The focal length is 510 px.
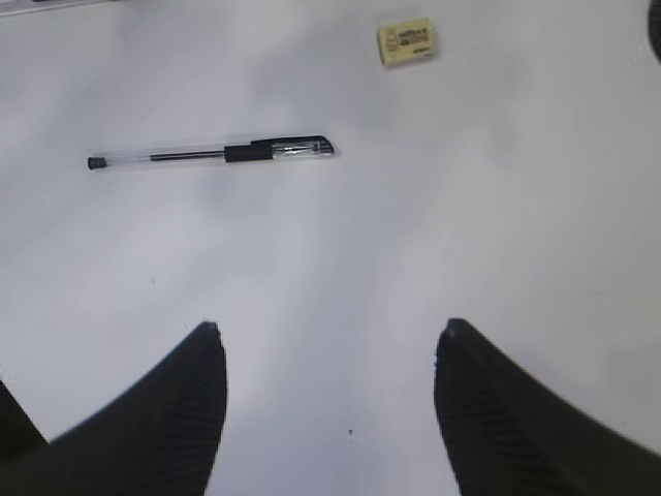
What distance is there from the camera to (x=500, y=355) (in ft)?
0.322

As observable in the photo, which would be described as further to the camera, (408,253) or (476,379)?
(408,253)

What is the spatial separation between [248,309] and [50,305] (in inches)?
4.85

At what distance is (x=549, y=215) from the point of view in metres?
0.331

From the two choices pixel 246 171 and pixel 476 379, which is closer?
pixel 476 379

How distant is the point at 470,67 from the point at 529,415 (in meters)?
0.289

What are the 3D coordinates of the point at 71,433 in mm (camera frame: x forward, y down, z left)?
(74, 30, 38)

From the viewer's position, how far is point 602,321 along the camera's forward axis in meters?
0.333

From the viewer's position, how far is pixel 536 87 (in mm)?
329

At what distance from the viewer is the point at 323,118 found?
12.78 inches

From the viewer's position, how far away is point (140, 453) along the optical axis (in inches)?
2.75

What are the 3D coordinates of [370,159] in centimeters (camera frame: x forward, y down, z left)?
(32.6, -4.4, -2.4)

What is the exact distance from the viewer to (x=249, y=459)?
32.5 cm

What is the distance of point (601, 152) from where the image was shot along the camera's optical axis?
33.1 cm

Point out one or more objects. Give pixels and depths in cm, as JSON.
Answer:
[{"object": "eraser", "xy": [406, 40], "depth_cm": 31.4}]

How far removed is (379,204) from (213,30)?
152mm

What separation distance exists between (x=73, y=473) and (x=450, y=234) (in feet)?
0.945
